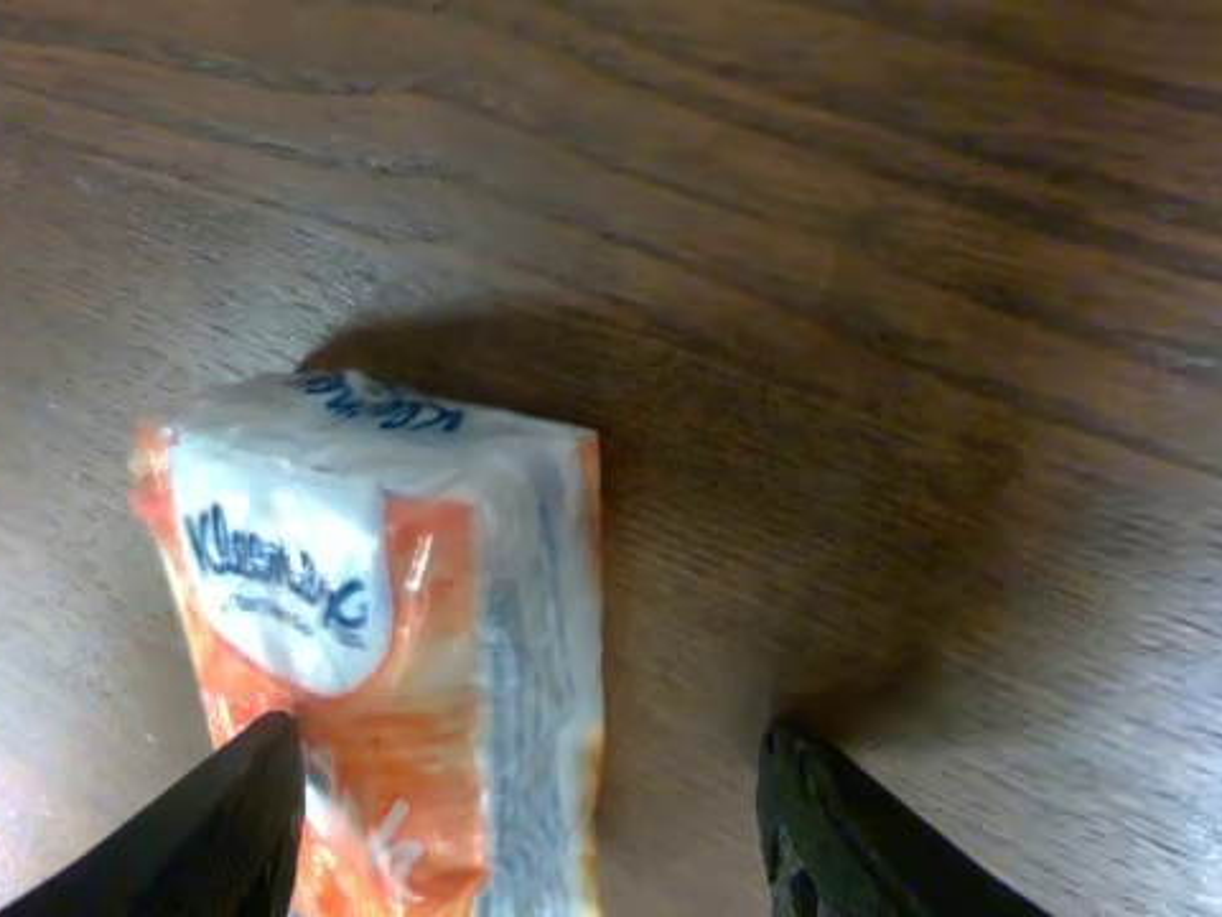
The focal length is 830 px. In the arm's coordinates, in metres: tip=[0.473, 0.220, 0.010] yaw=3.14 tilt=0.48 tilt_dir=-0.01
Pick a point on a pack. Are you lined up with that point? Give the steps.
Pack: at (388, 635)
Spot straight below the gripper: (525, 758)
Offset right in the picture: about -0.008 m
Offset up in the picture: about 0.023 m
Picture right, in the arm's axes = (cos(yaw), sin(yaw)) = (cos(3.14), sin(3.14)) = (-1.000, 0.002)
Picture up, in the arm's axes = (-sin(yaw), cos(yaw)) = (-0.002, -1.000)
Move = offset right * picture right + offset up * picture up = -0.008 * (-1.000, 0.002) + 0.023 * (-0.002, -1.000) = (0.008, -0.023) m
Goal = tip + move = (0.473, 0.220) + (0.008, -0.023) = (0.481, 0.197) m
Length of the move = sqrt(0.008^2 + (-0.023)^2) = 0.024 m
Lined up (within 0.02 m)? 0.024 >= 0.02, so no
